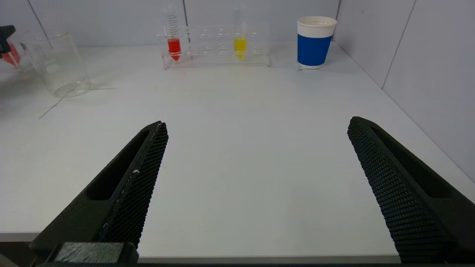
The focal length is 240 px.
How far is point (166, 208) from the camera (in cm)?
25.5
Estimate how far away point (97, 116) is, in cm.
39.9
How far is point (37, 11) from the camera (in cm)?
63.7
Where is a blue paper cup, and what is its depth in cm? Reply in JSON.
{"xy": [315, 27], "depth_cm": 45.6}
